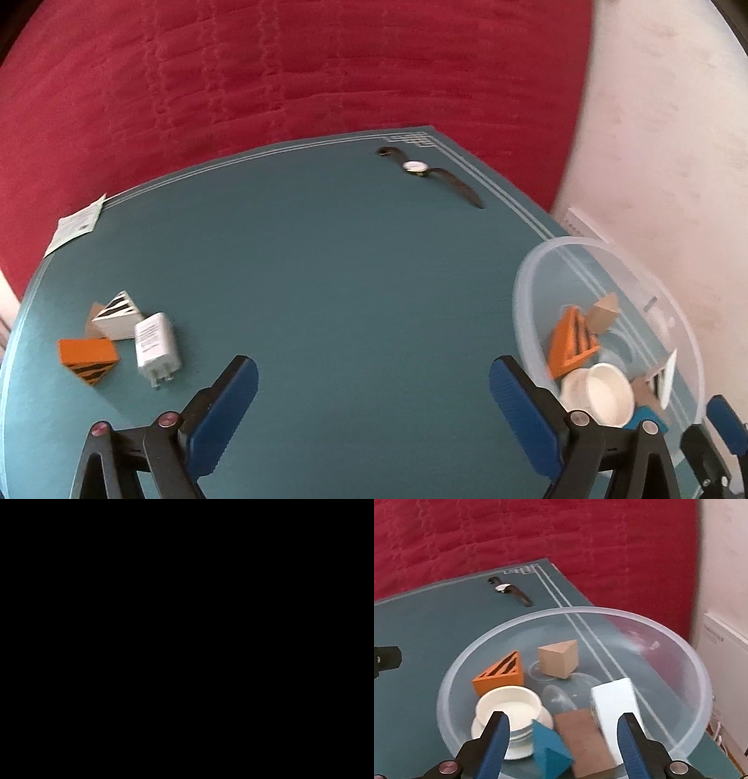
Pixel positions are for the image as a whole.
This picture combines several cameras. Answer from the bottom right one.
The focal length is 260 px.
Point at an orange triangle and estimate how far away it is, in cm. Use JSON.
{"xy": [502, 678], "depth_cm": 21.4}
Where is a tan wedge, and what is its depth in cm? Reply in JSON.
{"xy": [559, 661], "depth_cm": 23.7}
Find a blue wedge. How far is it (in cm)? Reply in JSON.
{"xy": [550, 754], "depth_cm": 14.9}
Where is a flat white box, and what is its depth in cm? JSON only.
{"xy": [745, 684], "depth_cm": 63.6}
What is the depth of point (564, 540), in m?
0.63
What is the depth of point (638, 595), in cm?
75.0
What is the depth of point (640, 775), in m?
0.08
